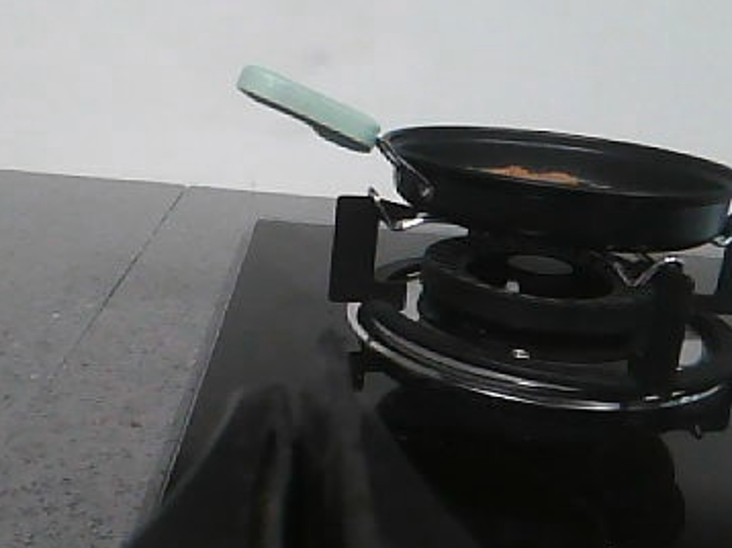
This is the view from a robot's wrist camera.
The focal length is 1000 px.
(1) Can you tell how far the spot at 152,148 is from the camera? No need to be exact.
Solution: about 0.73 m
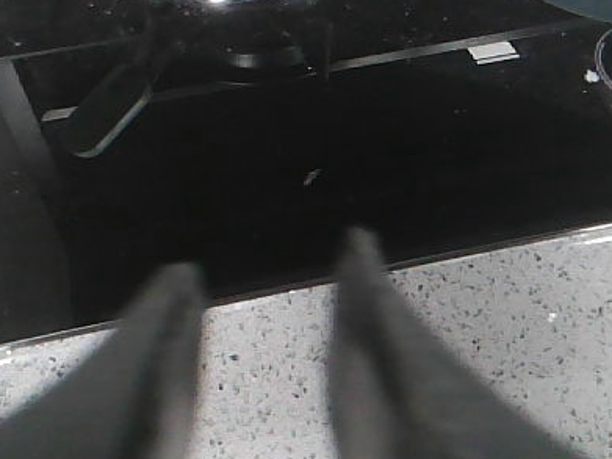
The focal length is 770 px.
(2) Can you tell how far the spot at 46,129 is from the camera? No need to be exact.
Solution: about 0.33 m
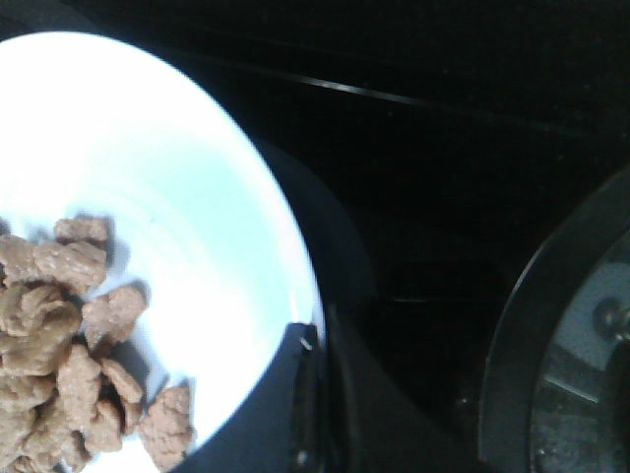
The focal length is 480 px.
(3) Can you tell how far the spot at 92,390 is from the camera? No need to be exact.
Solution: about 0.15 m
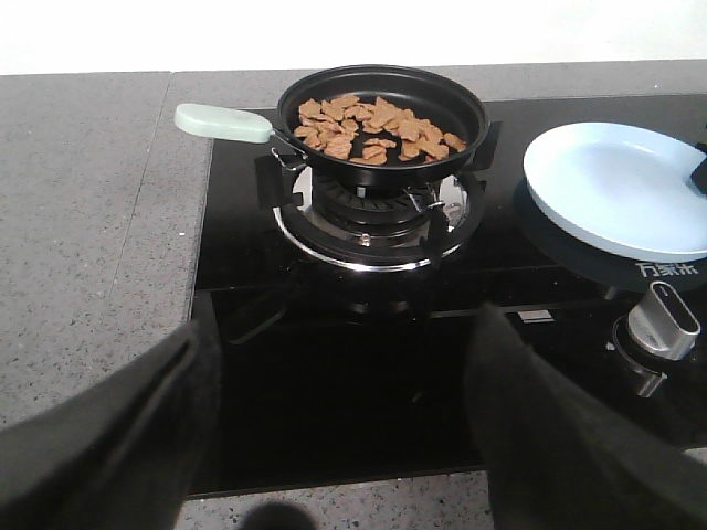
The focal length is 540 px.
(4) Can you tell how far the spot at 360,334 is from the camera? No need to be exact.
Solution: about 0.37 m
